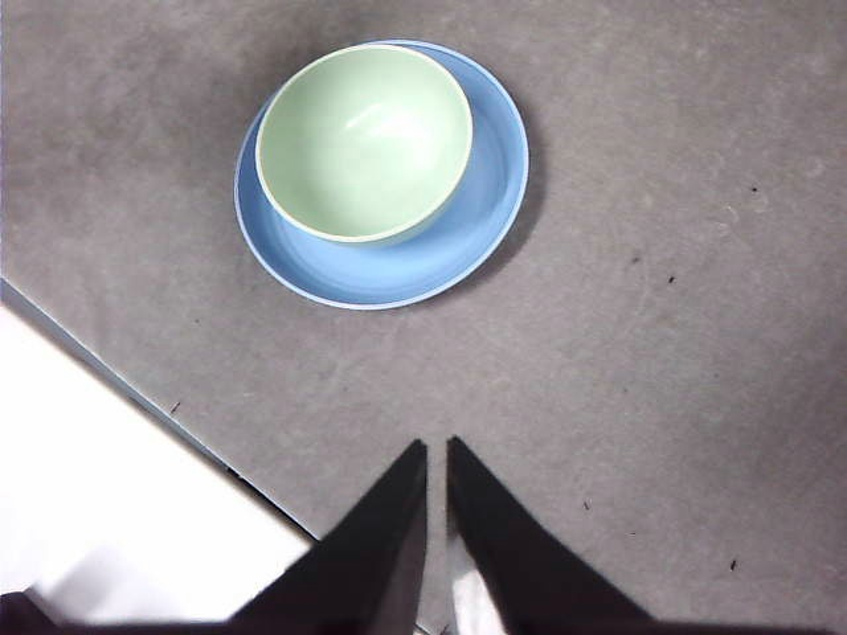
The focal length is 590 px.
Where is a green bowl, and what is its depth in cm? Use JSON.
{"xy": [363, 144], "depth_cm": 43.8}
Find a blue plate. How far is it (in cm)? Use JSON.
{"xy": [351, 277], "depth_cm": 41.7}
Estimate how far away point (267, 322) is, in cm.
42.4
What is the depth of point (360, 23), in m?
0.492
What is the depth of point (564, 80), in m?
0.447
